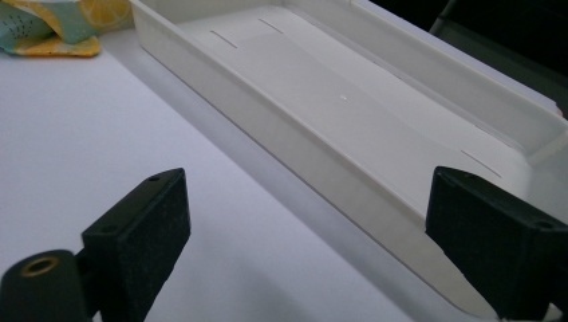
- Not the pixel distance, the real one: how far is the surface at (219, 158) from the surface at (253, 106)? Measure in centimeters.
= 3.7
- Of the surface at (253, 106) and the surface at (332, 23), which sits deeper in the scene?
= surface at (332, 23)
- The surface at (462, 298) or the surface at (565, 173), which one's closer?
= surface at (462, 298)
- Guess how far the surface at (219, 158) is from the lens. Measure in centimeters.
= 17.5
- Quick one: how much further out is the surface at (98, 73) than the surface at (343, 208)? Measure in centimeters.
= 3.3
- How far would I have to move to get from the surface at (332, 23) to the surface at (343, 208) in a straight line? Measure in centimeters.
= 24.0
